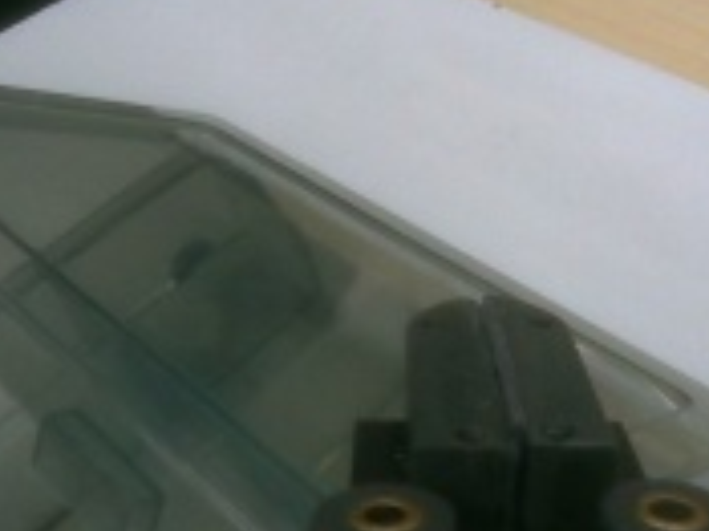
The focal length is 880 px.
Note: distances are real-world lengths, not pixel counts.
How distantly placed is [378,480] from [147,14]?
0.392m

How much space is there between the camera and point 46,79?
1.339ft

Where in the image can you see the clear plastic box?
(151,289)

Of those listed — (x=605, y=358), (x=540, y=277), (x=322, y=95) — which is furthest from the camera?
(x=322, y=95)

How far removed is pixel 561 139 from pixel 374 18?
0.399ft

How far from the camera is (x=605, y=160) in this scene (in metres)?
0.309

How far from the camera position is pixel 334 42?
1.284ft

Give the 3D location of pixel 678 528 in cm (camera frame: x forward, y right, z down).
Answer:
(6.8, 2.6, 2.1)

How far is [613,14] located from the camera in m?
0.403

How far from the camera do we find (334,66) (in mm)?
378

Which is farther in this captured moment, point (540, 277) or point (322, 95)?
point (322, 95)

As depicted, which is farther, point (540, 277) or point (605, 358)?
point (540, 277)

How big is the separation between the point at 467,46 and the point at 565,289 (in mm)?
141

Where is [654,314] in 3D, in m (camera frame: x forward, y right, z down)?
(0.259, 0.090, 0.015)

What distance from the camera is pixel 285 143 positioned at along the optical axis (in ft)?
1.141

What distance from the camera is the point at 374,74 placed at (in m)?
0.369

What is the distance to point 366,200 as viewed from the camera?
12.26 inches

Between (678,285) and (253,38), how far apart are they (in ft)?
0.749
